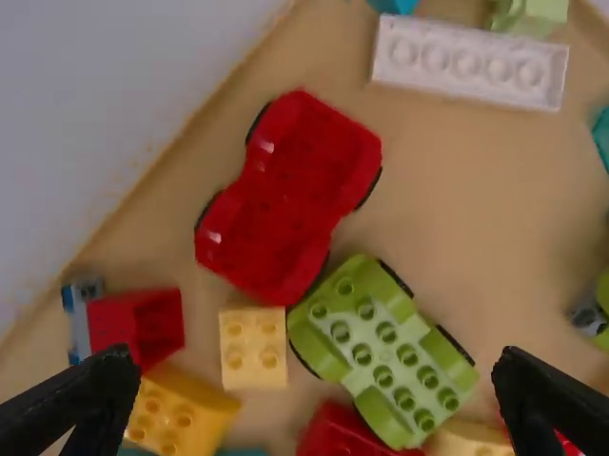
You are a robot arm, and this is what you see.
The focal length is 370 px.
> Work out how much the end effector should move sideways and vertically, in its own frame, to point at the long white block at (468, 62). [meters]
Move 0.076 m right and 0.068 m up.
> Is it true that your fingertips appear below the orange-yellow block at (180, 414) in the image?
No.
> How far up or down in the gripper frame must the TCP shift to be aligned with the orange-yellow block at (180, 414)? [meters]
Shift 0.091 m down.
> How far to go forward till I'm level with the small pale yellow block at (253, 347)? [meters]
Looks like 0.071 m.
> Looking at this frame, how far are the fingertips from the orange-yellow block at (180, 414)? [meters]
It's 0.125 m.
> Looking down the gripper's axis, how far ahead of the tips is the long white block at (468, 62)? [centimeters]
Roughly 13.0 cm.
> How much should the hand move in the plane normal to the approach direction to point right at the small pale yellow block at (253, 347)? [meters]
Go 0.030 m left and 0.061 m down.
